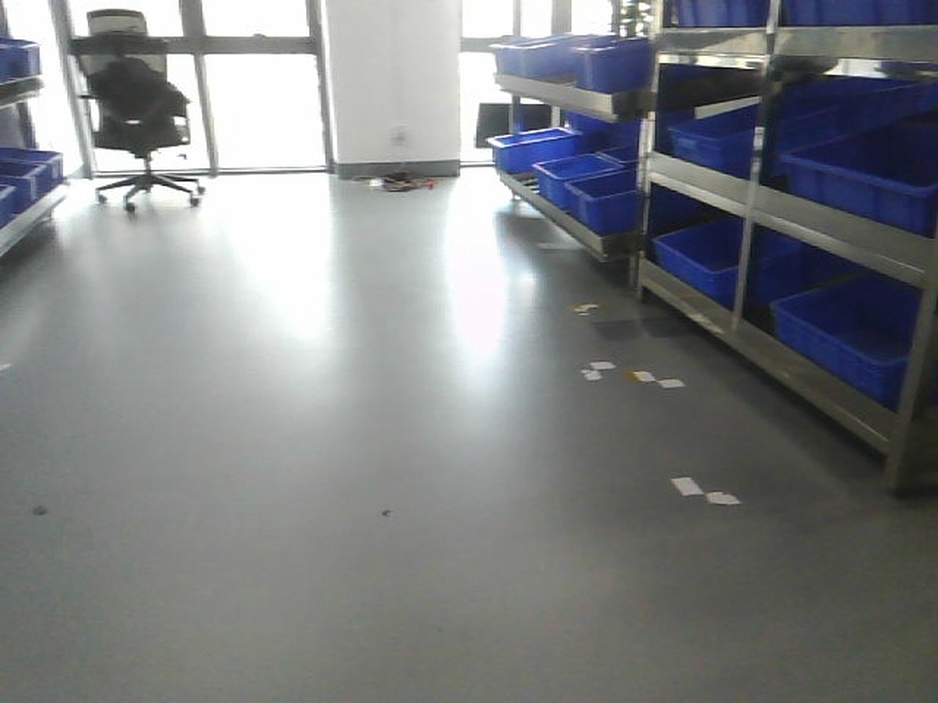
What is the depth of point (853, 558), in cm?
144.2
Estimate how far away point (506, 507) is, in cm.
161.3
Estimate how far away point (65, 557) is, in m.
1.471
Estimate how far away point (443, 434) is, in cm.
193.2
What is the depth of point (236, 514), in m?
1.598
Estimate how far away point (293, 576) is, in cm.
141.7
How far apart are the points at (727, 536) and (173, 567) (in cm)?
114.6
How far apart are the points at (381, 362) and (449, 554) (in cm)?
96.2
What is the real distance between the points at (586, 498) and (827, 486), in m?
0.547
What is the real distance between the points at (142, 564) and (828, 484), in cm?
149.3
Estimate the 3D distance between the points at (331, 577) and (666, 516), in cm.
72.9
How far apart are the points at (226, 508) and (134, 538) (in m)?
0.196
